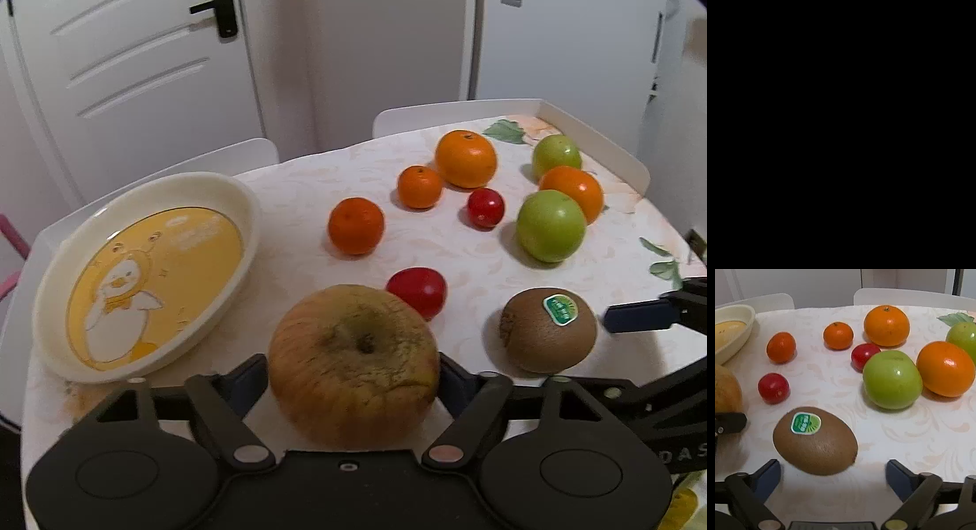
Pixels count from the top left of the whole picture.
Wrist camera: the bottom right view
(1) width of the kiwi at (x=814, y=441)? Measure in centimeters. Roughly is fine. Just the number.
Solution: 6
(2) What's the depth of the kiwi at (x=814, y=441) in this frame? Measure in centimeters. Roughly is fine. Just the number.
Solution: 14
